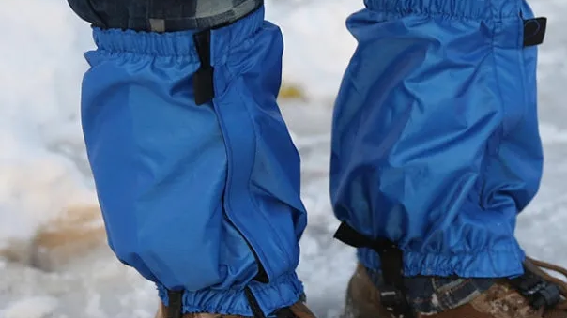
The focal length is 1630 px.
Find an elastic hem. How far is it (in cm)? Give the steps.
Position in the image: (179, 39)
Edge pixels: (97, 47), (260, 28)
Size in the image = √((260 − 97)² + (47 − 28)²) = 164 px
Actual size ≈ 11.6 cm
Depth = focal length × actual size ÷ size in the image = 1630 × 11.6 ÷ 164 = 115.3 cm
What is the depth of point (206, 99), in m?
1.153
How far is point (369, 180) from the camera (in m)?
1.293
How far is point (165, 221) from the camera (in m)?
1.167
